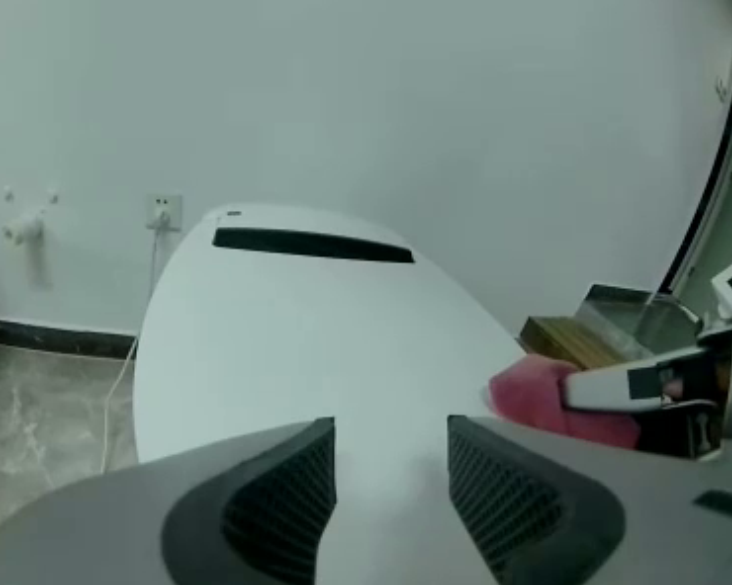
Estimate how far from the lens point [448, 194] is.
Approximately 76.7cm.
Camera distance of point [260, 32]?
It's 47.2cm away.
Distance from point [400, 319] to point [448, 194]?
roughly 53.6cm
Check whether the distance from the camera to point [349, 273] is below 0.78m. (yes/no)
Yes.
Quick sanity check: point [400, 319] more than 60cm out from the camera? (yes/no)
No.
